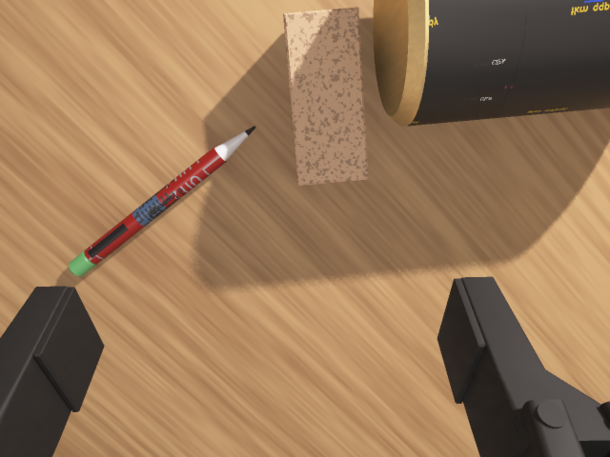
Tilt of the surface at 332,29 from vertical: 90°
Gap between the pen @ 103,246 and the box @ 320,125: 0.016 m
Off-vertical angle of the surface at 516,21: 79°
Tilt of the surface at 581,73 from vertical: 49°
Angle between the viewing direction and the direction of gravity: 12°
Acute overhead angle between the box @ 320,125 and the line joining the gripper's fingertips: 86°
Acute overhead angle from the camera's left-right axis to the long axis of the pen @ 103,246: 37°
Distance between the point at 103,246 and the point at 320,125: 0.110 m
